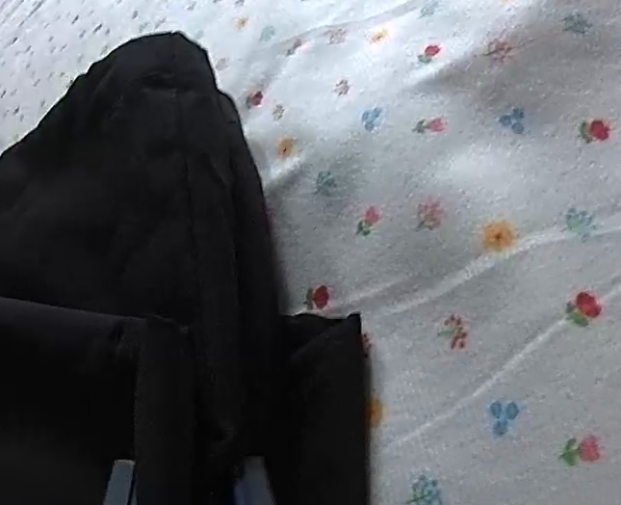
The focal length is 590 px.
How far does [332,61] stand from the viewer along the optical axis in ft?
0.596

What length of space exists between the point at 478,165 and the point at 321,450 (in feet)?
0.242

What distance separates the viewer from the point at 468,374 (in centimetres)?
11.6

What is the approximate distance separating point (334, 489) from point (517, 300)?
2.14 inches

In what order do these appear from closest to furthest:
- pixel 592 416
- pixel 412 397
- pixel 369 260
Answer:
pixel 592 416 < pixel 412 397 < pixel 369 260

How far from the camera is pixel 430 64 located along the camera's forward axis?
0.157 metres

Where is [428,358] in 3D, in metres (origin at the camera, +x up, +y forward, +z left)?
(-0.021, 0.122, -0.025)

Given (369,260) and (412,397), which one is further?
(369,260)

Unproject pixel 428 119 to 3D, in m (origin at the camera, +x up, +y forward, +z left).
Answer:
(0.034, 0.149, -0.031)

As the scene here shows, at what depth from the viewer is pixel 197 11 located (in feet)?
0.843

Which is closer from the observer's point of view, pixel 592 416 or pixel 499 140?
pixel 592 416

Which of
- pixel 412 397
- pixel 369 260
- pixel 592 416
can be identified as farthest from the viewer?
pixel 369 260

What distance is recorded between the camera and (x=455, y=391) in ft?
0.380

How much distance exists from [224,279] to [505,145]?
7.3 centimetres

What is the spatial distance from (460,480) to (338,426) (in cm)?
3.0

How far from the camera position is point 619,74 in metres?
0.124

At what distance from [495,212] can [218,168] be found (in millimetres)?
68

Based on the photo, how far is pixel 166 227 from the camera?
0.456 ft

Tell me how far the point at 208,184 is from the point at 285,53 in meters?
0.080

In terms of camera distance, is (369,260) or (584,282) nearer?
(584,282)

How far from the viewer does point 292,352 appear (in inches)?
5.43

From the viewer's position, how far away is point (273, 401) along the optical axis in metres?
0.129

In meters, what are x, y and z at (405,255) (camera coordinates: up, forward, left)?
(0.000, 0.136, -0.022)
